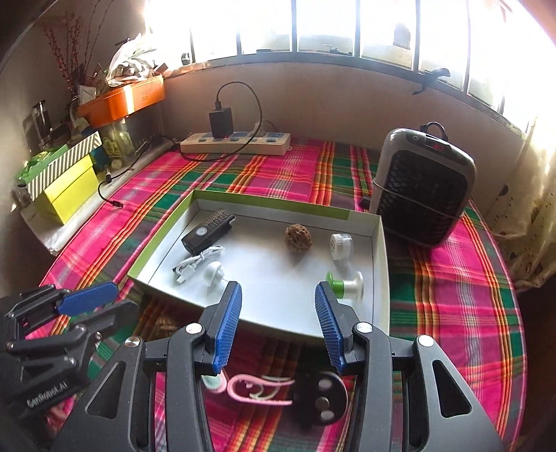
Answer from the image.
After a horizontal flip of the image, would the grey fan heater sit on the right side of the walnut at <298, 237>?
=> no
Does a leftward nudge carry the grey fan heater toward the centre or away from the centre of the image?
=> toward the centre
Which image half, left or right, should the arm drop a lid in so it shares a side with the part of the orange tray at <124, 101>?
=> left
